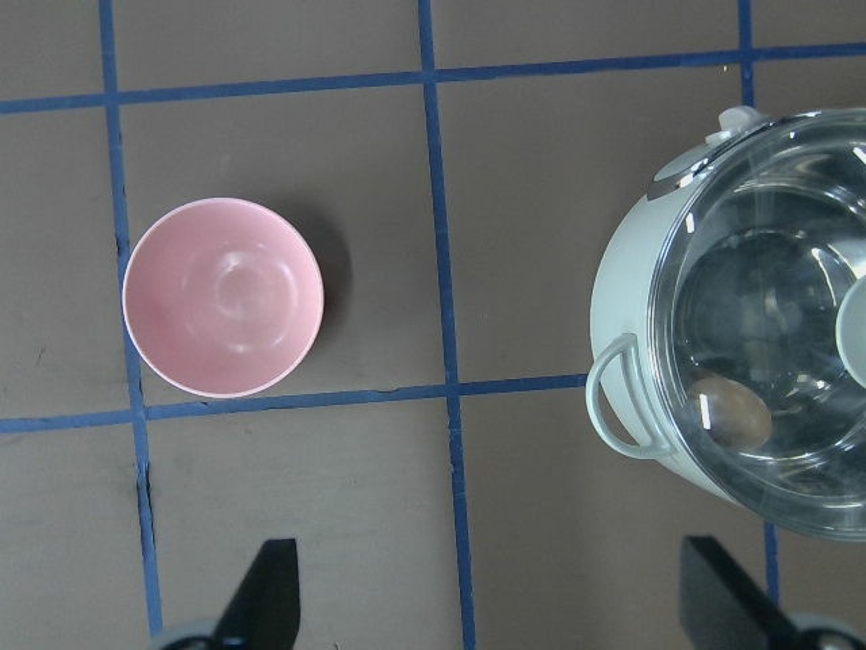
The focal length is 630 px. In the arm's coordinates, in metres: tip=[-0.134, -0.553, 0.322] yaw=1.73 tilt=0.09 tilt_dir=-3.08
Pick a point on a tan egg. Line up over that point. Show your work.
Tan egg: pixel (735, 416)
Where the gripper would land: (449, 396)
Offset right in the picture ~ 0.186 m
Offset up in the picture ~ -0.007 m
Picture right, in the arm's axes = (cos(yaw), sin(yaw)) = (cos(1.73), sin(1.73)) = (-0.159, 0.987)
Picture up, in the arm's axes = (-sin(yaw), cos(yaw)) = (-0.987, -0.159)
Move = offset right * picture right + offset up * picture up = 0.186 * (-0.159, 0.987) + (-0.007) * (-0.987, -0.159) = (-0.023, 0.185) m
Target = tip + move = (-0.134, -0.553) + (-0.023, 0.185) = (-0.157, -0.368) m
Distance to move = sqrt((-0.023)**2 + 0.185**2) = 0.186 m
Lined up to begin with (within 0.02 m)? 0.186 >= 0.02, so no
